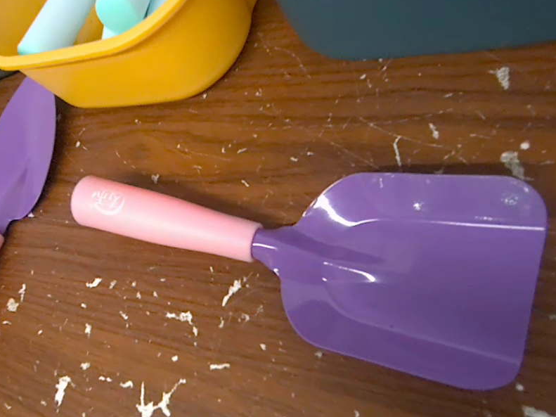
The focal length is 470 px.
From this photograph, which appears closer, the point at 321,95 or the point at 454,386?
the point at 454,386

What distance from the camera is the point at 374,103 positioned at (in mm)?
237

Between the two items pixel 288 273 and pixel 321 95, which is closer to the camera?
pixel 288 273

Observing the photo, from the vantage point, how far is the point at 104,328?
24.1 cm

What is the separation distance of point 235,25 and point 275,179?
7.6cm

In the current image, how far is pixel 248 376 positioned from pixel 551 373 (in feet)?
0.35

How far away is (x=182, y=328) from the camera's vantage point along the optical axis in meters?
0.23

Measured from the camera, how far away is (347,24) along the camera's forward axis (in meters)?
0.21

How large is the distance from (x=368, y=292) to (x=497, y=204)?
52mm

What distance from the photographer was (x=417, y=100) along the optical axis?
230 millimetres

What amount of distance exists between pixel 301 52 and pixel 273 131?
4.3cm

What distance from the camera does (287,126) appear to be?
0.816 ft

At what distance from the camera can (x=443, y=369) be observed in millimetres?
177

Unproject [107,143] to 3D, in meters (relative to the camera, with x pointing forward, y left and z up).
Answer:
(0.290, 0.109, 0.039)

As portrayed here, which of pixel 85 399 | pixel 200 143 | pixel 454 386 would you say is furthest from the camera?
pixel 200 143

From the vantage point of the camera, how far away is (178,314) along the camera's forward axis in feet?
0.75

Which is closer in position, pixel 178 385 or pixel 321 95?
pixel 178 385

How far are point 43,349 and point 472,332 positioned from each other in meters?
0.21

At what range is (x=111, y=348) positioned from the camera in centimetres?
23.5

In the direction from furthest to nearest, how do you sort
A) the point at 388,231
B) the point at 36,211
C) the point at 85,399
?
the point at 36,211 → the point at 85,399 → the point at 388,231

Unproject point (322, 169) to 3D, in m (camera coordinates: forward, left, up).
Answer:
(0.233, -0.018, 0.016)

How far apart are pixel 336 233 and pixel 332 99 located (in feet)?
0.23

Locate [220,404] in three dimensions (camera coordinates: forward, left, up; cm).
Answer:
(20.6, 2.6, -8.2)
